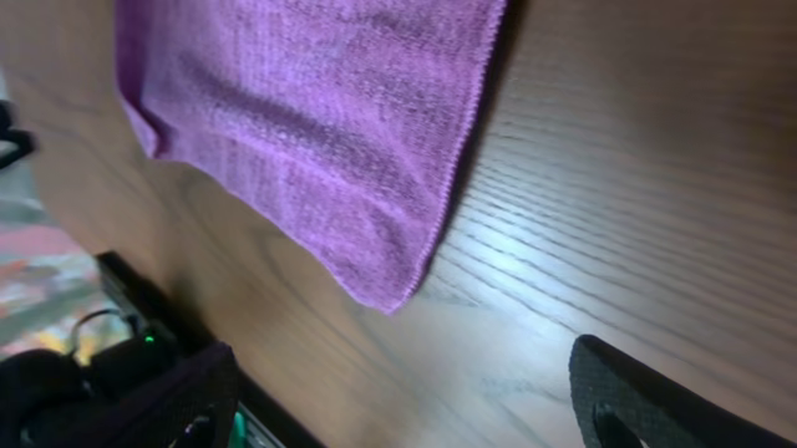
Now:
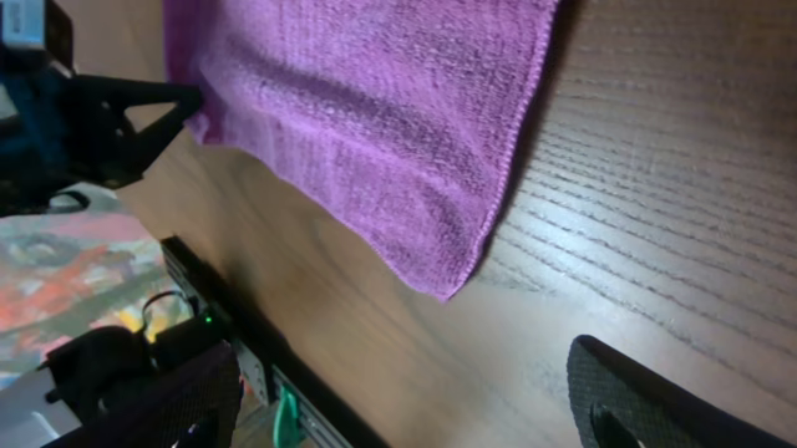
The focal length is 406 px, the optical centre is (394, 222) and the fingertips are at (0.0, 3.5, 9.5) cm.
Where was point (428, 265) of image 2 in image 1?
[375, 281]
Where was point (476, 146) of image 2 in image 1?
[418, 174]
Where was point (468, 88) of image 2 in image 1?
[412, 124]
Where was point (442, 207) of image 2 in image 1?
[388, 227]
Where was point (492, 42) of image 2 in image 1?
[434, 85]
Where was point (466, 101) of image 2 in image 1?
[410, 135]
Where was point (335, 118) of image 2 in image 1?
[287, 143]
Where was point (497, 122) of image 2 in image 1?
[437, 156]
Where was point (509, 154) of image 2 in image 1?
[448, 185]
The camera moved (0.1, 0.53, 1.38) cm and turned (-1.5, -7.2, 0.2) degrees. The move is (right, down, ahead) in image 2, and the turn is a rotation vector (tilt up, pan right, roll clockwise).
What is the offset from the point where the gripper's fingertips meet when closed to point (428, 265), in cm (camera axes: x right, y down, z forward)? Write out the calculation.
Match in image 1: (375, 281)
Lens distortion: small
Without the rotation = (375, 281) rotated by (1.5, 7.2, -0.2) degrees = (426, 270)
Shift in y = 270 - 265 = 5 px, too small to triangulate
Estimated depth ≈ 21.7 cm
Right of the camera = (x - centre x) × depth / focal length = (428 - 394) × 21.7 / 406 = 1.8 cm
Down from the camera = (y - centre y) × depth / focal length = (265 - 222) × 21.7 / 406 = 2.3 cm
Offset = (right, down, depth) - fingertips = (1.8, 2.3, 21.7) - (0.0, 3.5, 9.5) = (1.8, -1.2, 12.2) cm
Between the fingers? no
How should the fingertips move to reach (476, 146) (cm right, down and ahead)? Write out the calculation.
Match in image 1: (418, 174)
Lens distortion: small, but the parallax is too slight for a reliable depth
Estimated depth ≈ 17.0 cm
Right of the camera = (x - centre x) × depth / focal length = (476 - 394) × 17.0 / 406 = 3.4 cm
Down from the camera = (y - centre y) × depth / focal length = (146 - 222) × 17.0 / 406 = -3.2 cm
Offset = (right, down, depth) - fingertips = (3.4, -3.2, 17.0) - (0.0, 3.5, 9.5) = (3.4, -6.7, 7.5) cm
Between the fingers? no
